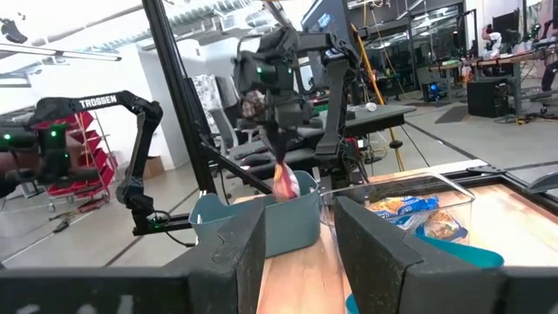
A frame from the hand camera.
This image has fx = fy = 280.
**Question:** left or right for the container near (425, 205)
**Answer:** Right.

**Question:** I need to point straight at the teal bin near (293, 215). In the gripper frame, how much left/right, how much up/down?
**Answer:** It's 2.1 cm right and 23.8 cm down.

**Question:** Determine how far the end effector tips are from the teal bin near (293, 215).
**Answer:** It measures 44.6 cm.

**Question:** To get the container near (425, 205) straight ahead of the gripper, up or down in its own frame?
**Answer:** Go down.

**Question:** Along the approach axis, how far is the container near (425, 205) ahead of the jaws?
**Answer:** It's 31.7 cm.

